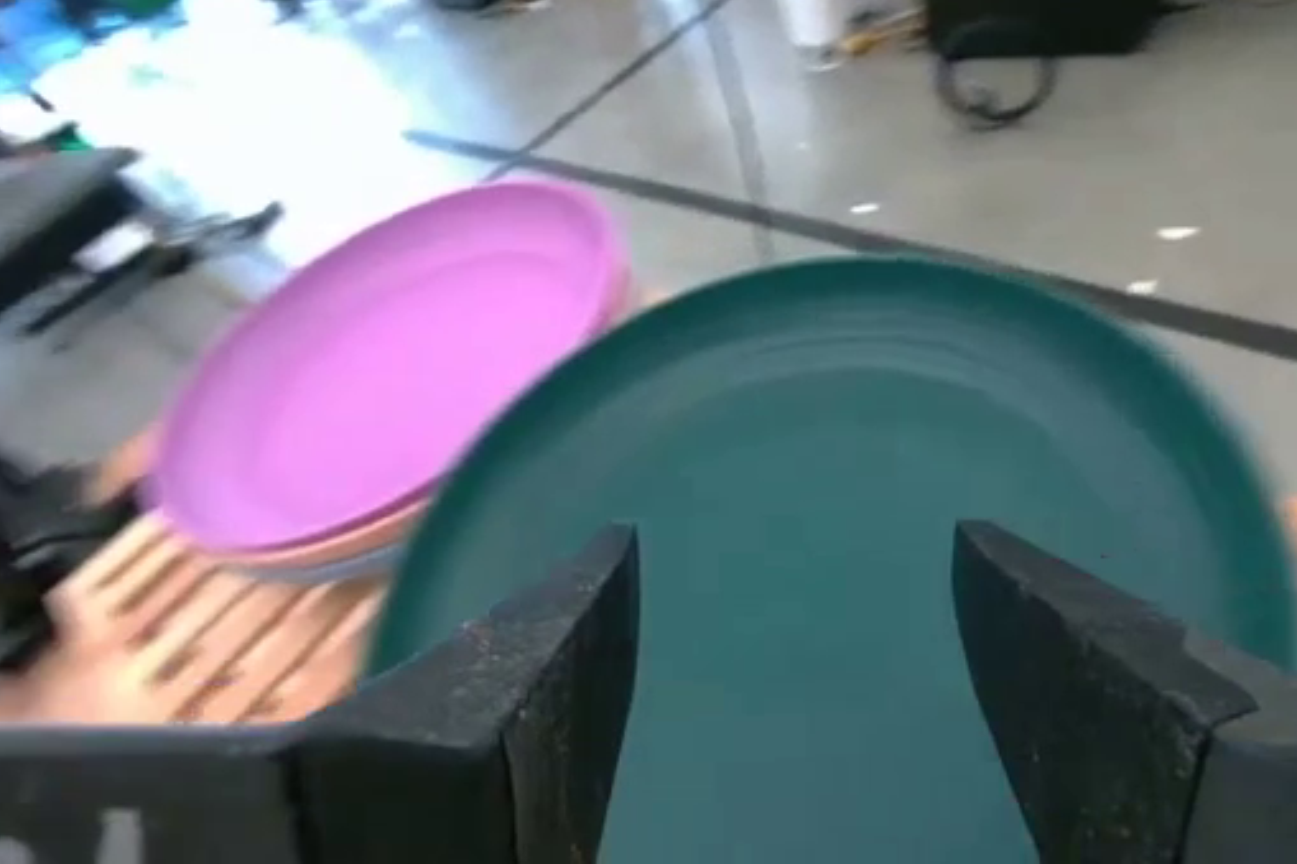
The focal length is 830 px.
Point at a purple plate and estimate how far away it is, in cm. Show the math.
Location: (368, 368)
Edges: (189, 534), (571, 189)
Size in pixels = √((571 − 189)² + (534 − 189)²) = 515 px
Actual size ≈ 19.9 cm
Distance from the camera = focal length × actual size / size in pixels = 830 × 19.9 / 515 = 32.1 cm
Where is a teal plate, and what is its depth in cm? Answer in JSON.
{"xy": [844, 403], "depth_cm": 24.2}
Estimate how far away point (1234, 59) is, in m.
1.951
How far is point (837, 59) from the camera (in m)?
2.607
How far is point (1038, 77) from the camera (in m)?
2.150
